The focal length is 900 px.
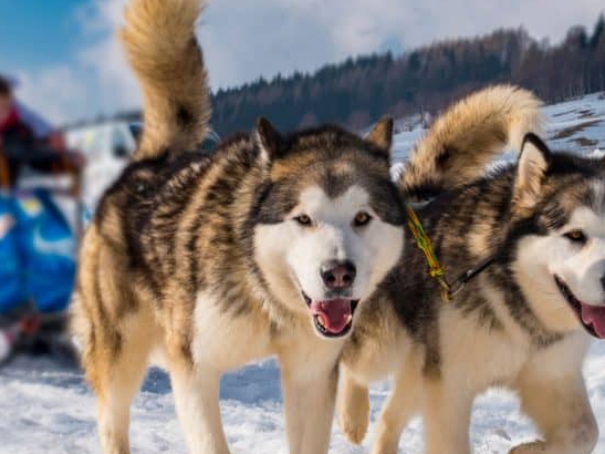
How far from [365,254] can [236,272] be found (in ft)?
1.66

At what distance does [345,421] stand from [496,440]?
2.31ft

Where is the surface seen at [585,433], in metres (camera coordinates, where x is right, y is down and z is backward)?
(1.02, 0.74, -3.25)

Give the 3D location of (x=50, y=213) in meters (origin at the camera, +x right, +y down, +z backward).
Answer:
(-1.59, -0.09, -5.63)

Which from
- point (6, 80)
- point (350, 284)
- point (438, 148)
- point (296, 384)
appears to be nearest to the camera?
point (350, 284)

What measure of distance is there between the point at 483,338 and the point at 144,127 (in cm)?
185

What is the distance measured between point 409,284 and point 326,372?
1.97ft

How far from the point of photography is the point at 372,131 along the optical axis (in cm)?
322

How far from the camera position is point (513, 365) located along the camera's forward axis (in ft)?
10.5

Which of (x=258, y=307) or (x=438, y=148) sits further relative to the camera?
(x=438, y=148)

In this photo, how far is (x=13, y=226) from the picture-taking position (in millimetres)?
5537

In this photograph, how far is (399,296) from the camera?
3.55 m

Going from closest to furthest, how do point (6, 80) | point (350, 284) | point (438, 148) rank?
point (350, 284), point (438, 148), point (6, 80)

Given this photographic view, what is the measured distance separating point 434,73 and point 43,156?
8.19 ft

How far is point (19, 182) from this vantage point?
551 centimetres

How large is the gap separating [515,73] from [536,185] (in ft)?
2.12

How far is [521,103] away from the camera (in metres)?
3.57

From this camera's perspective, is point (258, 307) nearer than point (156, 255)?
Yes

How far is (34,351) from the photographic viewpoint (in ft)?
18.7

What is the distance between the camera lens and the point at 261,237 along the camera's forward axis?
9.62ft

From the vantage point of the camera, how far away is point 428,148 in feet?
12.9

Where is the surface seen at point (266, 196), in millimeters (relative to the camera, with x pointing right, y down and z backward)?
(-122, -101, -2996)
